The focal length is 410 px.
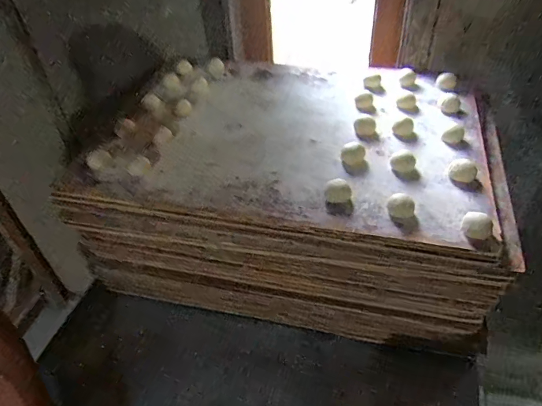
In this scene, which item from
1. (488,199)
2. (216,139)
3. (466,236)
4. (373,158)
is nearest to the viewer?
(466,236)

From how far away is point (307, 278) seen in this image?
0.56 m

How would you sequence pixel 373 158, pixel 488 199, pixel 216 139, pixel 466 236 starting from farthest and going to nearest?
pixel 216 139, pixel 373 158, pixel 488 199, pixel 466 236

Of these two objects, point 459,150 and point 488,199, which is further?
point 459,150

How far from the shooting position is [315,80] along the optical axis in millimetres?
759

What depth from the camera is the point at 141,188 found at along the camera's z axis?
0.56m

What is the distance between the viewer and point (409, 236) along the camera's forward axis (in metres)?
0.47

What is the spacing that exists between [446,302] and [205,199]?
13.47 inches

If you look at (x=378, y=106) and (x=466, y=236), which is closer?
(x=466, y=236)

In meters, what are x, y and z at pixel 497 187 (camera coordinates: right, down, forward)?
(0.305, -0.021, 0.547)

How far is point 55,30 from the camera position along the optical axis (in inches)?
24.99

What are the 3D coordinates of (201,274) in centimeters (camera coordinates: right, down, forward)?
(-10.4, 10.8, 61.4)

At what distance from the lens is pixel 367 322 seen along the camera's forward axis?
1.928 ft

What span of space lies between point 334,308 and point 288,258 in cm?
11.5

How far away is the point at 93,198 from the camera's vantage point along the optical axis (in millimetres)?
571

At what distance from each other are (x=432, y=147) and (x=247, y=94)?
33.1 centimetres

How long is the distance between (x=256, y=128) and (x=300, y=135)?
71mm

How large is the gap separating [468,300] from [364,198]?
18.4cm

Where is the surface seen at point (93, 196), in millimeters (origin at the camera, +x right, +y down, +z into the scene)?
(-249, -8, 570)

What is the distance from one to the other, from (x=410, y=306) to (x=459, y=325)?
0.07 metres

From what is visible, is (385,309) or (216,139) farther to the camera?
(216,139)

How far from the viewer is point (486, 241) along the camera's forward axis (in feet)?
1.50

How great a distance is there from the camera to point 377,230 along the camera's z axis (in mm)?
484
